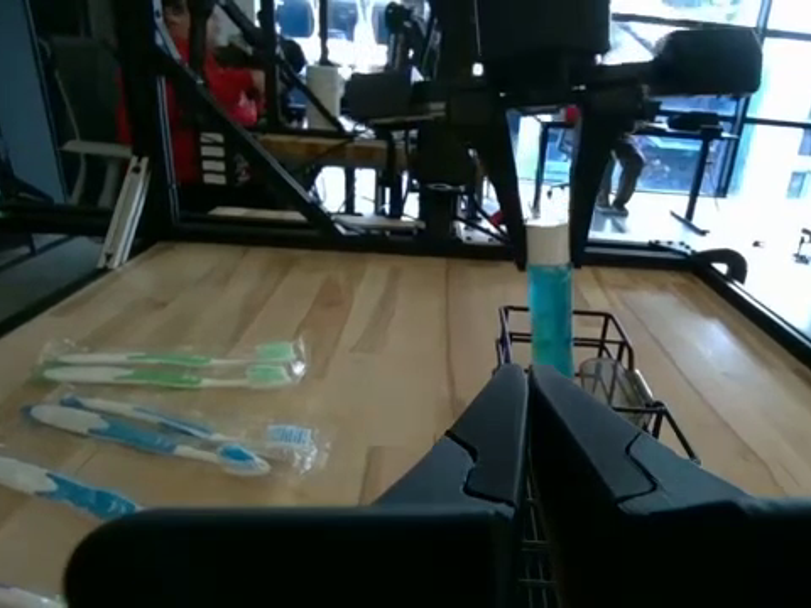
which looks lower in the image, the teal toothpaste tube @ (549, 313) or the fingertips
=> The fingertips.
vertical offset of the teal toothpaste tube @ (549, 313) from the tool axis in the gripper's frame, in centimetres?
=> 4.4 cm down.
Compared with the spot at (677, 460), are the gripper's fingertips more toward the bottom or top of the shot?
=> Top.
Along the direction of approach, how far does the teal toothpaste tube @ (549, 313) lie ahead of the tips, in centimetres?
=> About 15.0 cm.
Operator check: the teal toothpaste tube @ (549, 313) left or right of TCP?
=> Right.
